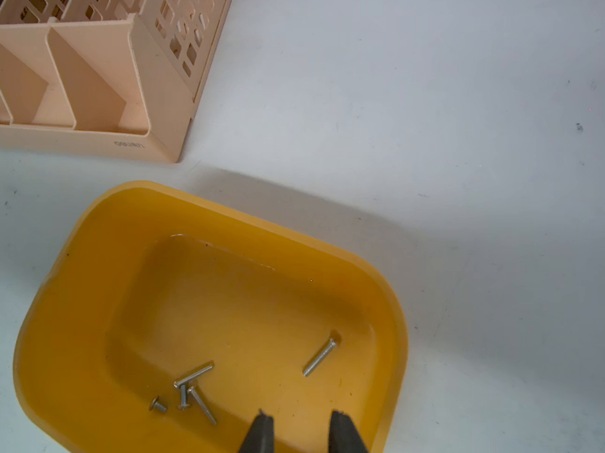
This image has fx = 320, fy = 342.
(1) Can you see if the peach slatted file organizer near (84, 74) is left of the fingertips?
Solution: Yes
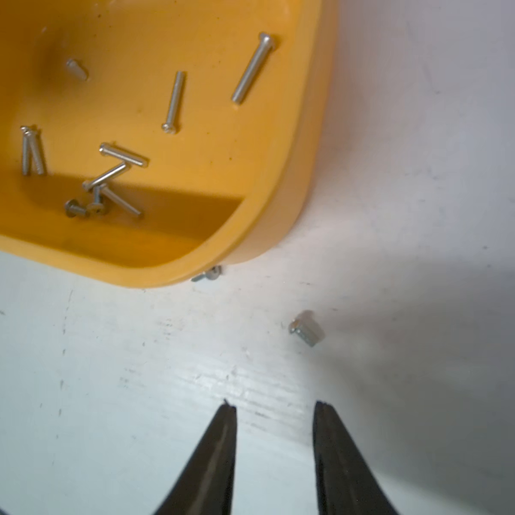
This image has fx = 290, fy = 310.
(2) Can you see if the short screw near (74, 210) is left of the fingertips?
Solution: Yes
